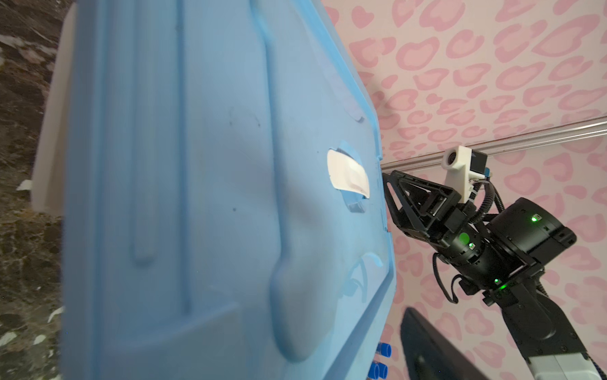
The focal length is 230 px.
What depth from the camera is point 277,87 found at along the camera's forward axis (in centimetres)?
10.6

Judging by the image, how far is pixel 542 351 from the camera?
26.0 cm

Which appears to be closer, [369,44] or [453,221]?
[453,221]

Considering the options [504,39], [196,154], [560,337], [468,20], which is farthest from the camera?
[504,39]

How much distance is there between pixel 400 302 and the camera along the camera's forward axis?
72.4cm

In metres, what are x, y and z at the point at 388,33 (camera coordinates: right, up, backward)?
(0.147, 0.254, -0.397)

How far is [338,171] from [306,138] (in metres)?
0.051

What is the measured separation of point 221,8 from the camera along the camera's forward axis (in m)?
0.079

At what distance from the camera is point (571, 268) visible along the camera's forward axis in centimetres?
53.4

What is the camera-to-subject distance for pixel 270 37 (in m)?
0.105

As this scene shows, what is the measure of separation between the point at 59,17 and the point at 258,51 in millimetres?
266

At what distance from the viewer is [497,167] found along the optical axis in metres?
0.657

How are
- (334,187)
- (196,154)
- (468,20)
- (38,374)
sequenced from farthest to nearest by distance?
(468,20), (38,374), (334,187), (196,154)

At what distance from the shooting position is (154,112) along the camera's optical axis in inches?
2.18

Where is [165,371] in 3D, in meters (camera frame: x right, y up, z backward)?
(-0.040, -0.049, -0.066)

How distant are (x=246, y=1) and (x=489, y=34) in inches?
19.06

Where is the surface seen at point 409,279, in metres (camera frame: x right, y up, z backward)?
(0.336, -0.262, -0.725)

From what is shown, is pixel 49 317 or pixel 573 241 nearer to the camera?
pixel 49 317

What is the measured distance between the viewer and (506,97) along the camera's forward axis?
0.510 m

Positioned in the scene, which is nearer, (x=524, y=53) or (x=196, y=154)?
(x=196, y=154)

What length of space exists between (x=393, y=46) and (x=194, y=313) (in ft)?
1.598

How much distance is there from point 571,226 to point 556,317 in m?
0.458

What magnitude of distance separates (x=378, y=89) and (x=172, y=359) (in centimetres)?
55.3
